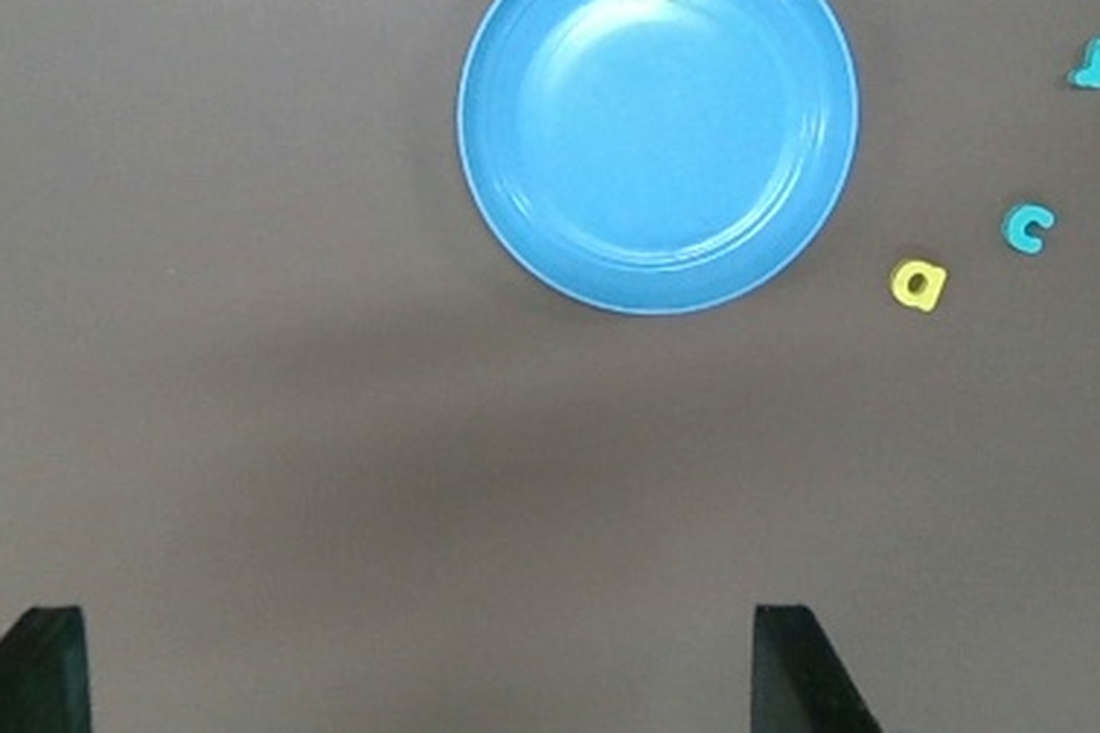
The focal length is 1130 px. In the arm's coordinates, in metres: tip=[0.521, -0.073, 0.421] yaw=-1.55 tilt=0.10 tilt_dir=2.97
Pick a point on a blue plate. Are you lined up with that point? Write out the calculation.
Blue plate: pixel (656, 82)
Spot straight below the gripper: (489, 182)
Error right in the picture: about 0.085 m
Error up in the picture: about 0.046 m
Picture right, in the arm's axes = (cos(yaw), sin(yaw)) = (cos(-1.55), sin(-1.55)) = (0.021, -1.000)
Picture up, in the arm's axes = (-sin(yaw), cos(yaw)) = (1.000, 0.021)
Move = error right * picture right + error up * picture up = 0.085 * (0.021, -1.000) + 0.046 * (1.000, 0.021) = (0.048, -0.084) m
New position = tip + move = (0.521, -0.073) + (0.048, -0.084) = (0.569, -0.157) m
Length of the move = sqrt(0.048^2 + (-0.084)^2) = 0.097 m
Lined up (within 0.02 m)? 0.097 >= 0.02, so no
